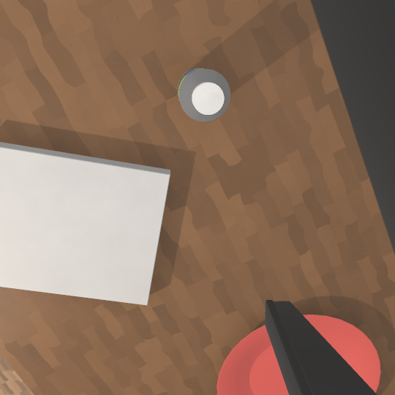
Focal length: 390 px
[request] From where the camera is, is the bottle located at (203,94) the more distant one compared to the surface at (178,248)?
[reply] No
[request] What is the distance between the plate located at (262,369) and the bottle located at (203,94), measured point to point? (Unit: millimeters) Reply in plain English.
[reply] Somewhere around 462 mm.
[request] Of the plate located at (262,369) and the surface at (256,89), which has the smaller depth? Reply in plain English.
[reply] The surface at (256,89), it seems.
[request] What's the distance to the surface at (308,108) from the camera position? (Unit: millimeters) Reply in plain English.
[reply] Its depth is about 495 mm.
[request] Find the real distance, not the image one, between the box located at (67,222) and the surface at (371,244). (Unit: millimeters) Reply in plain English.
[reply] Roughly 425 mm.
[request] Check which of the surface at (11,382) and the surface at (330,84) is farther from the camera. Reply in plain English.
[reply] I think the surface at (11,382).
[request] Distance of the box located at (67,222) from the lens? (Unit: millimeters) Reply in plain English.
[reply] Somewhere near 495 mm.
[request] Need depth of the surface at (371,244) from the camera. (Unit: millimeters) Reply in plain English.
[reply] Looks like 566 mm.
